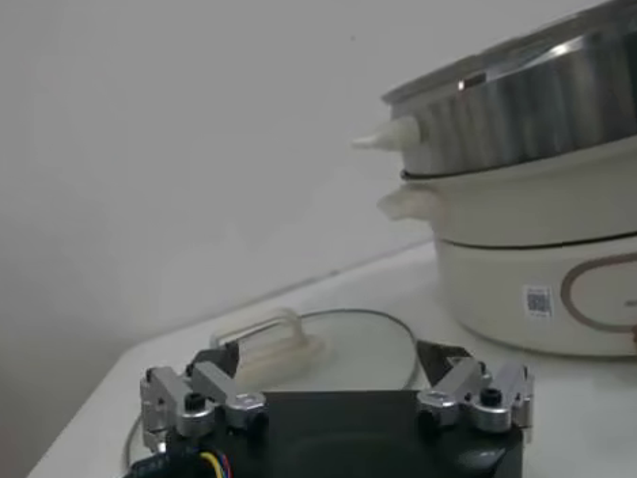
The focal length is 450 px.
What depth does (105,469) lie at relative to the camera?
38.6 centimetres

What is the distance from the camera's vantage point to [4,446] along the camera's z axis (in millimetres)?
727

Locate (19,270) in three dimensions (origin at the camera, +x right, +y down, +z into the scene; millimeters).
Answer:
(-462, 49, 671)

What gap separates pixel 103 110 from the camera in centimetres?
63.8

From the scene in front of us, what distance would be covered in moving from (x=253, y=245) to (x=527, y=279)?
46.1 cm

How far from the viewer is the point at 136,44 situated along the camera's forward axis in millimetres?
625

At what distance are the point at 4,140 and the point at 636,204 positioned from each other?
0.75 m

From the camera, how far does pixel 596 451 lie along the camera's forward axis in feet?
0.80

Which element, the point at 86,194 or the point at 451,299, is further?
the point at 86,194

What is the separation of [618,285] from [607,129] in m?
0.09

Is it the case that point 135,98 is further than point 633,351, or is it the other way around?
point 135,98

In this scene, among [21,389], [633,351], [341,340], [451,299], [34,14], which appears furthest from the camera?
[21,389]

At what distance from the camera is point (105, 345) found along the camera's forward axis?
708mm

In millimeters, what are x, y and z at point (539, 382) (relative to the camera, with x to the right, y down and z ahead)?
(152, 99, 309)

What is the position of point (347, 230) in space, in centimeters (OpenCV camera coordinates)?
(4.4, -1.4, 70.5)

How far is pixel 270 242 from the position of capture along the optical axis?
699mm

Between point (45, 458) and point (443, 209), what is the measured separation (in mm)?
461

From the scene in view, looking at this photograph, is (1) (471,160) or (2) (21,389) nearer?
(1) (471,160)

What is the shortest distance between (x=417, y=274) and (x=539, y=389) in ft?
0.93

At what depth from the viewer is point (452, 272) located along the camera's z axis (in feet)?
1.23

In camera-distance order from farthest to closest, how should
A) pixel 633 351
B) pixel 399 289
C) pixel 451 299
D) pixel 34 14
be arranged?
pixel 34 14
pixel 399 289
pixel 451 299
pixel 633 351

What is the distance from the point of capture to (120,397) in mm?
529

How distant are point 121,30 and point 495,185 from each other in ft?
1.87
